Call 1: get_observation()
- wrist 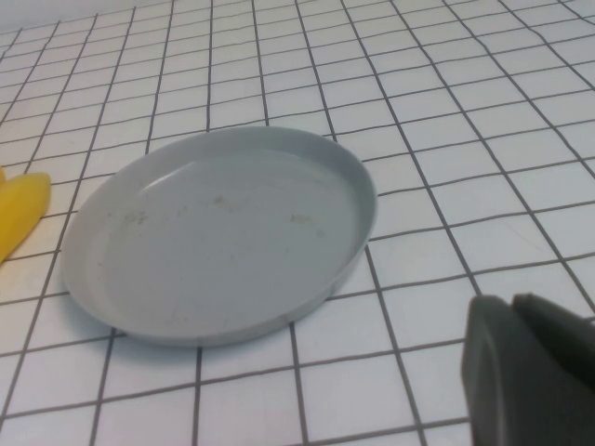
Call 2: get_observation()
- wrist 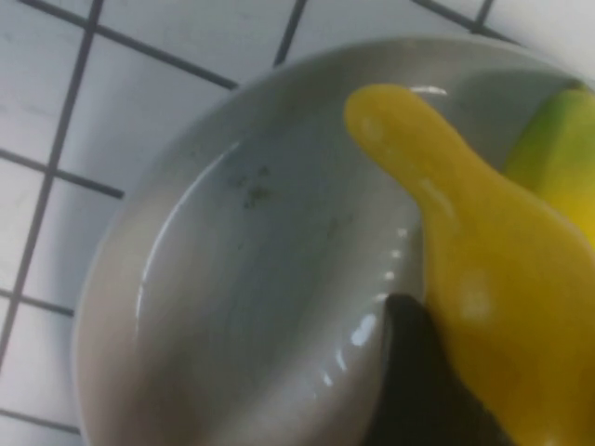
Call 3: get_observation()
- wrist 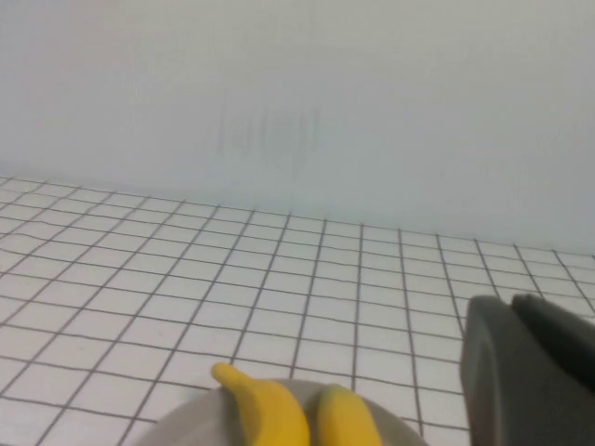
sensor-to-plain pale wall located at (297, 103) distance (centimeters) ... 69.1
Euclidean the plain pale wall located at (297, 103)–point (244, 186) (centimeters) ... 13.3
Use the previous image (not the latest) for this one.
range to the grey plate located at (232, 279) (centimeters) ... 16.9
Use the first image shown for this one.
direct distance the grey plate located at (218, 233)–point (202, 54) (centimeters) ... 29.4
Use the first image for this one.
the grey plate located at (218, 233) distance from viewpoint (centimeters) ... 35.4
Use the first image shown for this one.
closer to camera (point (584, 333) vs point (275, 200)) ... point (584, 333)
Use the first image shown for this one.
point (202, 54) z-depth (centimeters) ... 57.9
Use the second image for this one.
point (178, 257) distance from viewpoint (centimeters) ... 16.5
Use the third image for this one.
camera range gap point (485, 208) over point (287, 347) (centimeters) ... 24.4
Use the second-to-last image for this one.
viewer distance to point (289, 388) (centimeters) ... 18.3
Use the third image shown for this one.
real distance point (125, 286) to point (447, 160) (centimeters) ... 41.1
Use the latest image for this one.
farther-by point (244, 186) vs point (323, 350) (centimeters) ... 26.4
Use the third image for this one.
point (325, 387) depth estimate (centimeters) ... 40.9
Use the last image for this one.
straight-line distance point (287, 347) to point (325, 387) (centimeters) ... 8.2
